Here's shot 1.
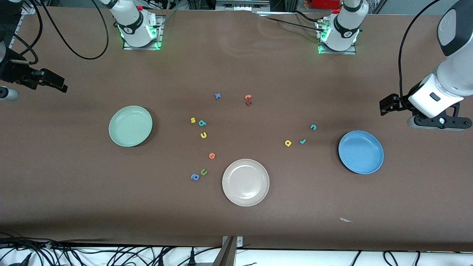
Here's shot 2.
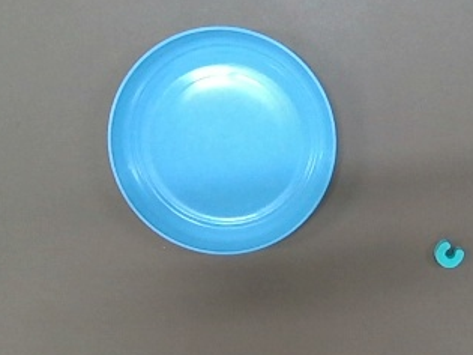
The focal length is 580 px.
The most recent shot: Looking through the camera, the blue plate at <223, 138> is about 0.518 m away.
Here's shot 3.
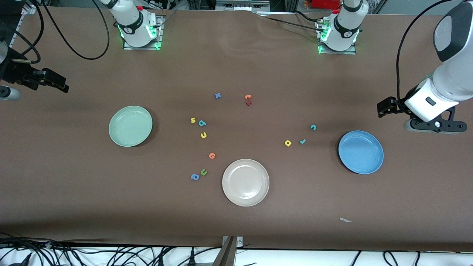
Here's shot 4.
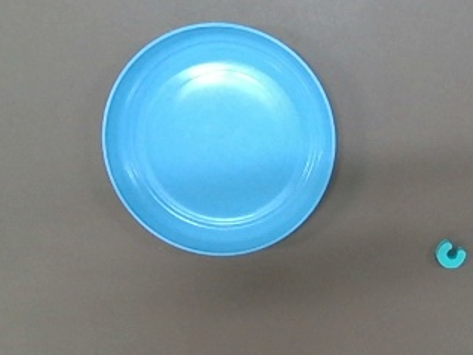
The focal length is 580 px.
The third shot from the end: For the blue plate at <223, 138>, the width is 0.197 m.
